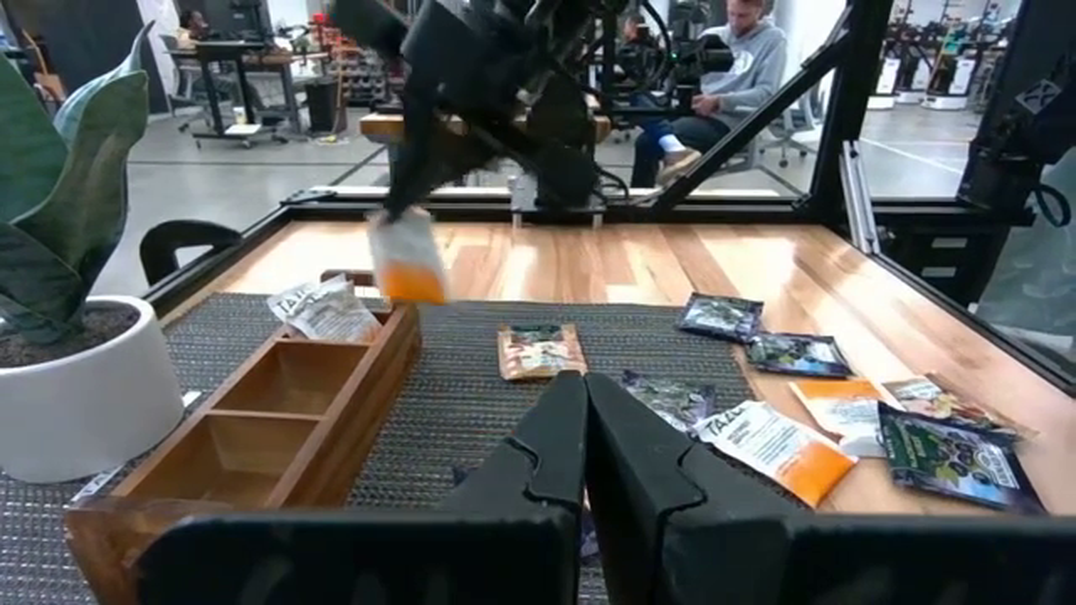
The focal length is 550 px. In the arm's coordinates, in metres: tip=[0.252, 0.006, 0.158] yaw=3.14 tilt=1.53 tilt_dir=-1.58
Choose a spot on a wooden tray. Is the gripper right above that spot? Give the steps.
Wooden tray: pixel (271, 446)
Going straight down, the gripper lands: below the picture
Error right in the picture: about -0.165 m
Error up in the picture: about 0.160 m
Picture right, in the arm's axes = (cos(yaw), sin(yaw)) = (cos(3.14), sin(3.14)) = (-1.000, 0.002)
Picture up, in the arm's axes = (-sin(yaw), cos(yaw)) = (-0.002, -1.000)
Move = error right * picture right + error up * picture up = -0.165 * (-1.000, 0.002) + 0.160 * (-0.002, -1.000) = (0.165, -0.160) m
New position = tip + move = (0.252, 0.006) + (0.165, -0.160) = (0.417, -0.154) m
Distance to move = sqrt(0.165^2 + (-0.160)^2) = 0.230 m
Lined up (within 0.02 m)? 0.230 >= 0.02, so no
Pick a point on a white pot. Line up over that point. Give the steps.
White pot: pixel (91, 404)
Going straight down, the gripper lands: below the picture
Error right in the picture: about -0.264 m
Error up in the picture: about 0.164 m
Picture right, in the arm's axes = (cos(yaw), sin(yaw)) = (cos(3.14), sin(3.14)) = (-1.000, 0.002)
Picture up, in the arm's axes = (-sin(yaw), cos(yaw)) = (-0.002, -1.000)
Move = error right * picture right + error up * picture up = -0.264 * (-1.000, 0.002) + 0.164 * (-0.002, -1.000) = (0.264, -0.165) m
New position = tip + move = (0.252, 0.006) + (0.264, -0.165) = (0.516, -0.159) m
Distance to move = sqrt(0.264^2 + (-0.165)^2) = 0.311 m
Lined up before moving (within 0.02 m)? 0.311 >= 0.02, so no
